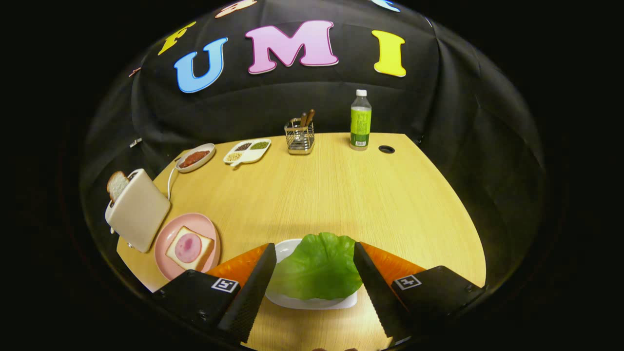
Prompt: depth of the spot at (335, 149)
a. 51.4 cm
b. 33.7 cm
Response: a

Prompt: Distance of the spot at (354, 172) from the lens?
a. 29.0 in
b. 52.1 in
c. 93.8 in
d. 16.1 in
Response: d

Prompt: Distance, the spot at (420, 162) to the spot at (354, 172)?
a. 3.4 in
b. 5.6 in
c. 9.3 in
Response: c

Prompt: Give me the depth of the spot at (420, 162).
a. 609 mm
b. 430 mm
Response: b

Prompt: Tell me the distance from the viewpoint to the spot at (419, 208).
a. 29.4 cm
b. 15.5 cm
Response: a

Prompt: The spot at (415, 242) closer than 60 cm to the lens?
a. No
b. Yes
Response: b

